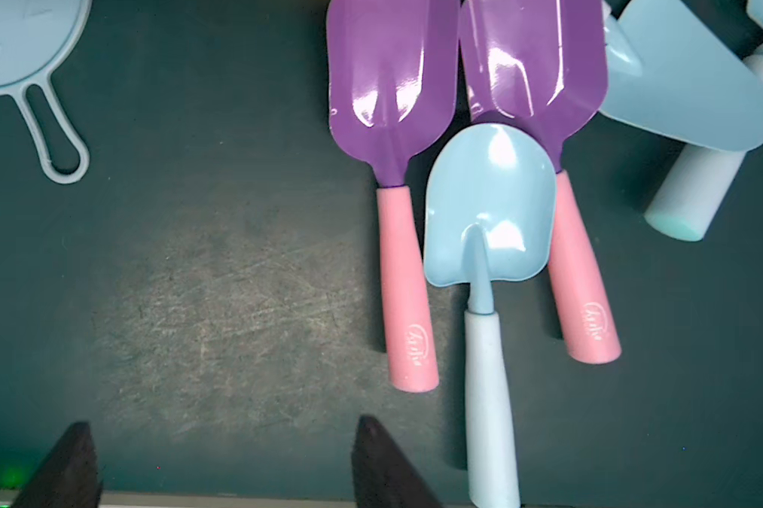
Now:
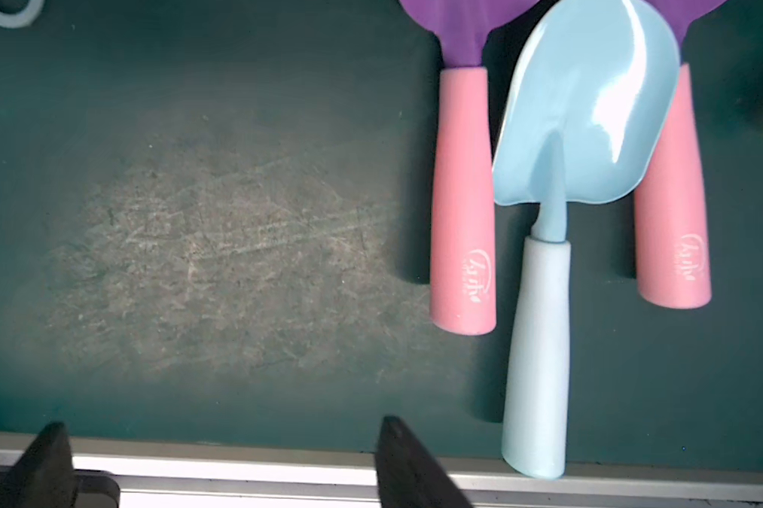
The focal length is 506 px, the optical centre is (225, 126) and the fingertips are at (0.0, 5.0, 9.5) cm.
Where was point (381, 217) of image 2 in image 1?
[347, 300]
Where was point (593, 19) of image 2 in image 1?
[480, 146]
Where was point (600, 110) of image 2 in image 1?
[500, 210]
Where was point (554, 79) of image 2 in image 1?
[461, 190]
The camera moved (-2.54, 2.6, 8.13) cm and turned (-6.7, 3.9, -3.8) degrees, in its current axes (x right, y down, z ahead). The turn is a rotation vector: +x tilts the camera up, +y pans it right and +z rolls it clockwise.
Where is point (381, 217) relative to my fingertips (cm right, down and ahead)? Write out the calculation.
In image 1: (347, 300)
Lens distortion: small
With the camera's turn undone = (347, 300) rotated by (6.7, -3.9, 3.8) degrees = (298, 240)
Disparity in x = 298 - 381 = -83 px
Pixels from centre = 298 - 225 = 73 px
Depth = (focal length * move right - pixels from centre * move ahead) / disparity = (506 * (-2.54) - 73 * 8.13) / (-83) = (-1285.24 - 593.49) / (-83) = -1878.73 / (-83) = 22.6 cm
Right of the camera ≈ 7.0 cm
Down from the camera ≈ 3.8 cm
From the fingertips = (right, down, depth) - fingertips = (7.0, 3.8, 22.6) - (0.0, 5.0, 9.5) = (7.0, -1.2, 13.1) cm
Between the fingers? no
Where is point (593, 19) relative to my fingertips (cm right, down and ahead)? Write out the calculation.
In image 1: (480, 146)
Lens distortion: small
With the camera's turn undone = (480, 146) rotated by (6.7, -3.9, 3.8) degrees = (438, 102)
Disparity in x = 438 - 593 = -155 px
Pixels from centre = 438 - 225 = 213 px
Depth = (focal length * move right - pixels from centre * move ahead) / disparity = (506 * (-2.54) - 213 * 8.13) / (-155) = (-1285.24 - 1731.69) / (-155) = -3016.93 / (-155) = 19.5 cm
Right of the camera ≈ 14.2 cm
Down from the camera ≈ -3.9 cm
From the fingertips = (right, down, depth) - fingertips = (14.2, -3.9, 19.5) - (0.0, 5.0, 9.5) = (14.2, -8.9, 10.0) cm
Between the fingers? no
